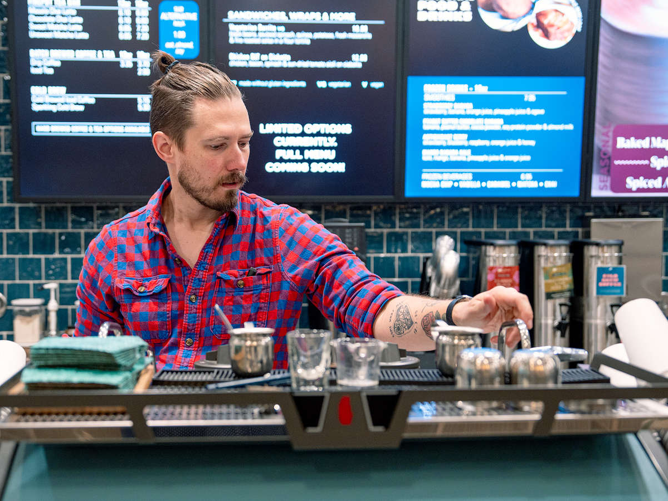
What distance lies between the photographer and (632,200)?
3.16 meters

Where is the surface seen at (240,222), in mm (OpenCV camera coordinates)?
(-263, -79, 1877)

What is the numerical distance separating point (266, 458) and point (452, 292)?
6.48 ft

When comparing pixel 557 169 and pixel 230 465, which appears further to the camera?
pixel 557 169

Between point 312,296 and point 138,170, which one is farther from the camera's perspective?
point 138,170

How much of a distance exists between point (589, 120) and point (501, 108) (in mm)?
419

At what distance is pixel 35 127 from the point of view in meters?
2.91

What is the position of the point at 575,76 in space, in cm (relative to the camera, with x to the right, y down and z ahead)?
(112, -80, 307)

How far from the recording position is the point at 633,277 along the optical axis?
3108 millimetres

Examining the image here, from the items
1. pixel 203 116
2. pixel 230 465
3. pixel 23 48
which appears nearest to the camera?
pixel 230 465

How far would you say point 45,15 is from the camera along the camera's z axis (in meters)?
2.88

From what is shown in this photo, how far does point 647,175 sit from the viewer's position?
10.4 ft

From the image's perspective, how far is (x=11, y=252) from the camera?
122 inches

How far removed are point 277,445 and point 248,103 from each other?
220cm

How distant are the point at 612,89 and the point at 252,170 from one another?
1.72 m

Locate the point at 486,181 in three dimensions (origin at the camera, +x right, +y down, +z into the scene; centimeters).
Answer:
(71, -32, 309)

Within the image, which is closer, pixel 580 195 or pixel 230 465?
pixel 230 465

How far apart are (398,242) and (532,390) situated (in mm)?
2315

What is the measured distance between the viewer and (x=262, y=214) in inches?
75.2

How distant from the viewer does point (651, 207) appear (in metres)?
3.32

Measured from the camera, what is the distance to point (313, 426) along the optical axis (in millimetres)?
951

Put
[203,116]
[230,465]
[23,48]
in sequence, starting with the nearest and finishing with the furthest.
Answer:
[230,465] → [203,116] → [23,48]

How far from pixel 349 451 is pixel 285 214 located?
1.00 meters
